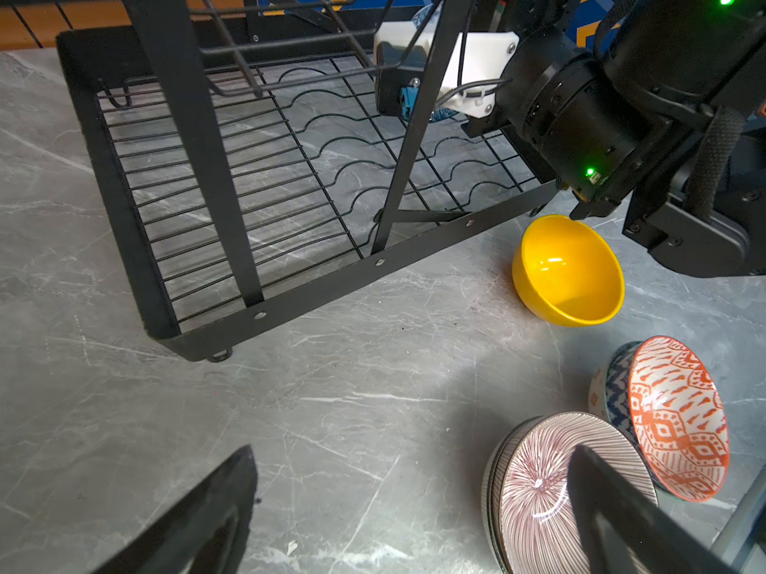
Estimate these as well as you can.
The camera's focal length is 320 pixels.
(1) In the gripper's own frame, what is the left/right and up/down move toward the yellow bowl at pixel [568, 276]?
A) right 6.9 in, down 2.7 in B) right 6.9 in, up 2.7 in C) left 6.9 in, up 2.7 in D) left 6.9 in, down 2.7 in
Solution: A
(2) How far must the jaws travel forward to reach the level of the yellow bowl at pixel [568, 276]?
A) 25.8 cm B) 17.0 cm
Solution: A
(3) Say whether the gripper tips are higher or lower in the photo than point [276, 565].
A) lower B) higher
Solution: B
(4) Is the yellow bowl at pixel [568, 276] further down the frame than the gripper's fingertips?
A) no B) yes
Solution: A
